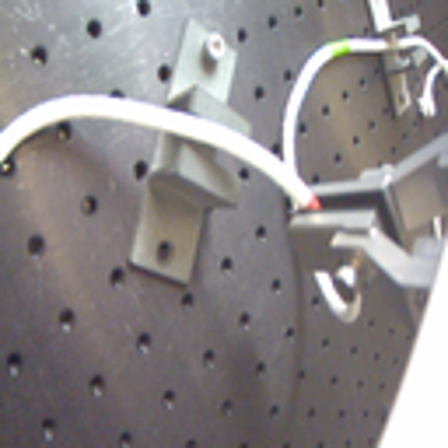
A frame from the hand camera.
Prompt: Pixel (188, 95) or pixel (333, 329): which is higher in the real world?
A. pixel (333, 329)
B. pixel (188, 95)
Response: B. pixel (188, 95)

